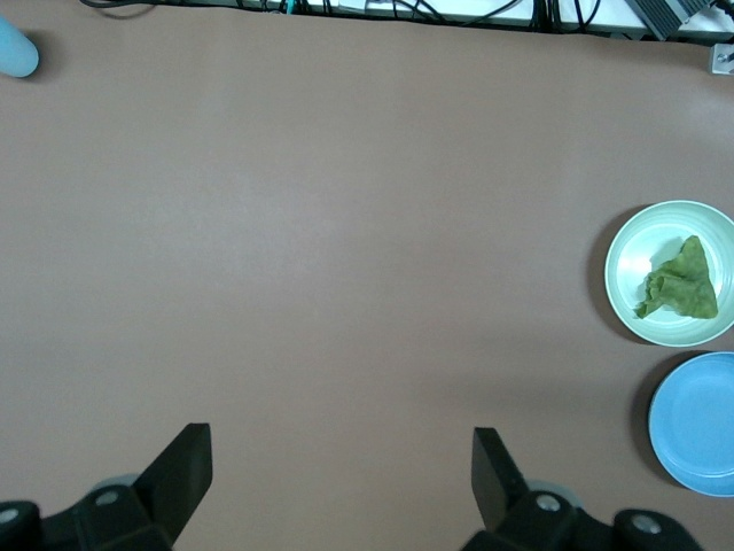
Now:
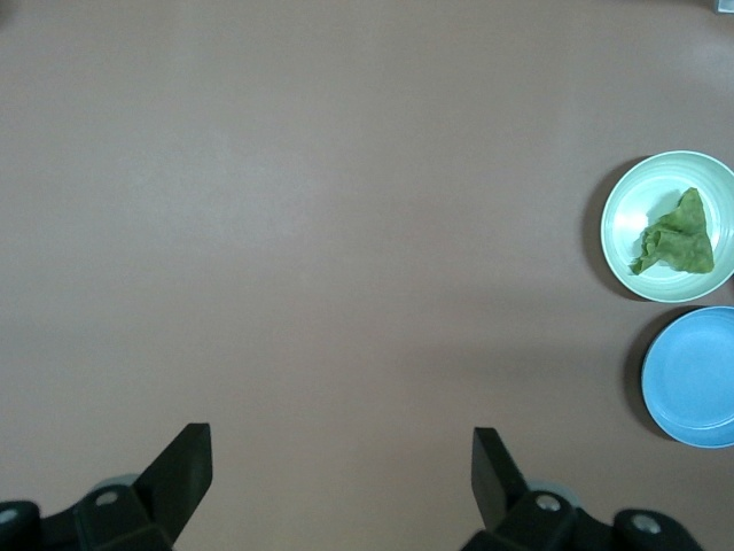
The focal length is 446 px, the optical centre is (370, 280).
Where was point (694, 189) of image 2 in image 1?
[695, 237]
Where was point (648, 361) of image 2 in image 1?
[655, 404]
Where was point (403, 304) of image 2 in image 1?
[411, 342]
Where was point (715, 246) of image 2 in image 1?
[718, 292]
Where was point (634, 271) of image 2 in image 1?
[639, 315]
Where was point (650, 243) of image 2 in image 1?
[654, 288]
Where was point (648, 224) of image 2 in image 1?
[651, 269]
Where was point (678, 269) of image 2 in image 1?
[682, 314]
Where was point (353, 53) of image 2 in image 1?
[370, 104]
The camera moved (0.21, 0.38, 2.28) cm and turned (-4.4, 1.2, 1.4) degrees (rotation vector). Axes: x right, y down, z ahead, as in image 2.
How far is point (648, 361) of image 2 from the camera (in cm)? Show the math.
Same point in image 1: (655, 404)
Lens distortion: small
Corrected for the turn = (655, 404) rotated by (4.4, -1.2, -1.4) degrees = (640, 360)
Parallax in x = 640 − 648 = -8 px, too small to triangulate
Estimated depth ≈ 60.3 cm
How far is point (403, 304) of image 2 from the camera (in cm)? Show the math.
Same point in image 1: (411, 342)
Lens distortion: small
Corrected for the turn = (411, 342) rotated by (4.4, -1.2, -1.4) degrees = (402, 306)
Parallax in y = 306 − 304 = 2 px, too small to triangulate
Estimated depth ≈ 61.2 cm
